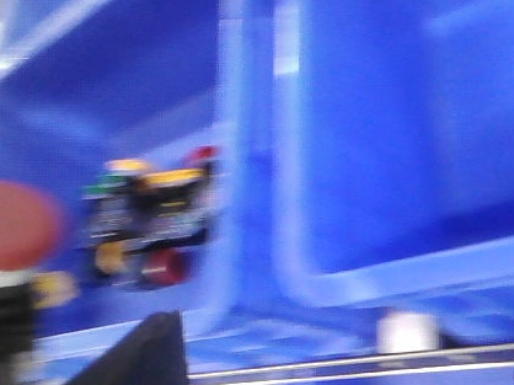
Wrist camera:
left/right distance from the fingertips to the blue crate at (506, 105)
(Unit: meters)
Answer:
right by 0.117
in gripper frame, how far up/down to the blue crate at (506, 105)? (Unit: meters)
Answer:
down by 0.031
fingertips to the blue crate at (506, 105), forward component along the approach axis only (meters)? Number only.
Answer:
0.341
